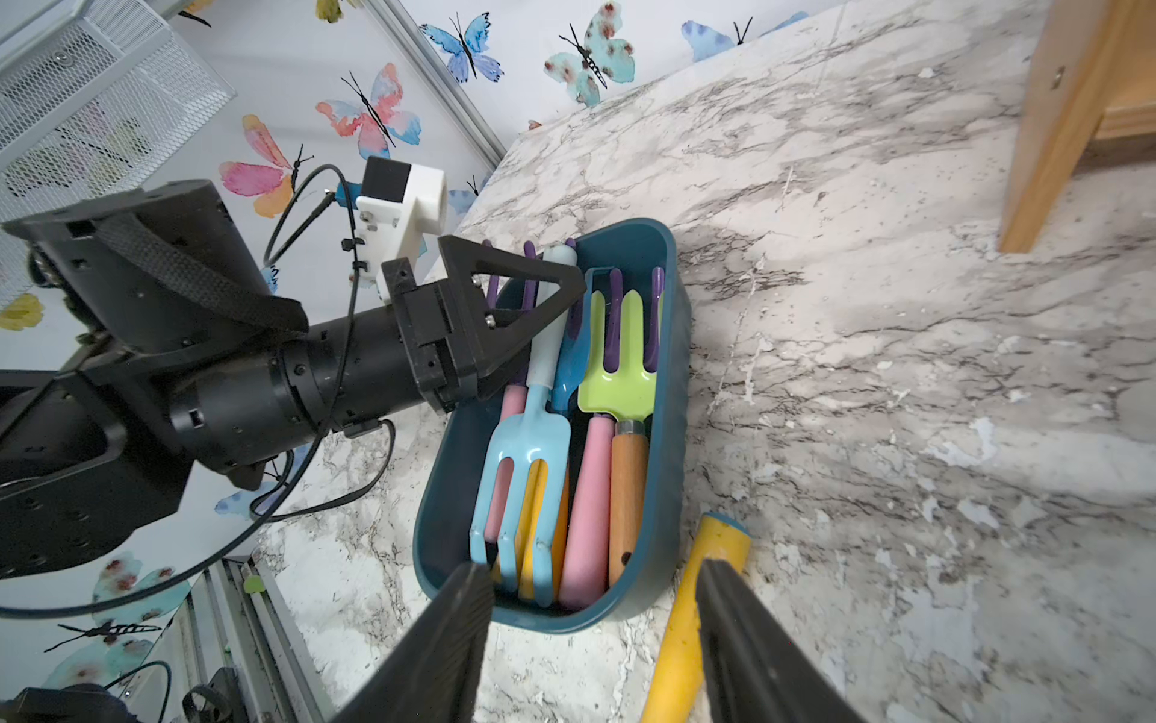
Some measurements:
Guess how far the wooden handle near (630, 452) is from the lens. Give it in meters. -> 0.237
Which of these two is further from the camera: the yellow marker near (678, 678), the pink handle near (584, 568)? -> pink handle
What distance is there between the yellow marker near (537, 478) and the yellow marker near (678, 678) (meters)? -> 0.119
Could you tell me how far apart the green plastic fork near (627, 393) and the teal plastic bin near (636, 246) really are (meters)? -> 0.108
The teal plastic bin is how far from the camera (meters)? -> 0.300
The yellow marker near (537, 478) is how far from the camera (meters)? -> 0.252
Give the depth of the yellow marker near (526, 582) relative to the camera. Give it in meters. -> 0.227
